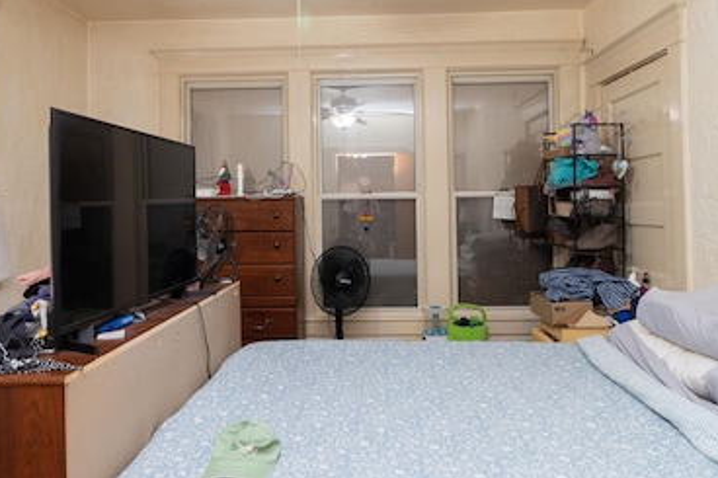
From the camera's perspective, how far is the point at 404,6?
10.2 ft

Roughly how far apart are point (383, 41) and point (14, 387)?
2.87 m

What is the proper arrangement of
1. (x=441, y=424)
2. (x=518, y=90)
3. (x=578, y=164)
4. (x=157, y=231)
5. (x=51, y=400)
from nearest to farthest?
(x=51, y=400) < (x=441, y=424) < (x=157, y=231) < (x=578, y=164) < (x=518, y=90)

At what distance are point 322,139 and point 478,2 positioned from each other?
1.36 metres

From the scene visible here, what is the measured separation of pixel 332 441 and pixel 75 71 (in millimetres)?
3067

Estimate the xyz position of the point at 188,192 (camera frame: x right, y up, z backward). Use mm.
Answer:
(-784, 222, -2265)

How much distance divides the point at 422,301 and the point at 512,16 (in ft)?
6.62

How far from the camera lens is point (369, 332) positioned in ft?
11.5

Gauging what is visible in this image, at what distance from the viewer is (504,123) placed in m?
3.51

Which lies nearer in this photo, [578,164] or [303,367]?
[303,367]

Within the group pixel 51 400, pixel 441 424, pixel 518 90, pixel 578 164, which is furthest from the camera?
pixel 518 90

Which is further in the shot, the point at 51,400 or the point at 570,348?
the point at 570,348

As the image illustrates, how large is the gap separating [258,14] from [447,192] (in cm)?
176

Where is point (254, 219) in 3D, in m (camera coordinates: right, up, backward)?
(-0.64, 0.13, -3.02)

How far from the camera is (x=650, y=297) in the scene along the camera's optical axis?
6.35 ft

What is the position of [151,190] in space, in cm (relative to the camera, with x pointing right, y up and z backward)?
(-80, 19, -189)

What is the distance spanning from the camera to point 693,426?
4.41 feet

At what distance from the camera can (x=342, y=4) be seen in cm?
307

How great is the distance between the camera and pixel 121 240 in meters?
1.66

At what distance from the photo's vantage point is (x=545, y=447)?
4.36 ft

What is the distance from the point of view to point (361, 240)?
3584 mm

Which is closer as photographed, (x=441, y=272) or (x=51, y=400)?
(x=51, y=400)

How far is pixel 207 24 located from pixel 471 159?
205 centimetres
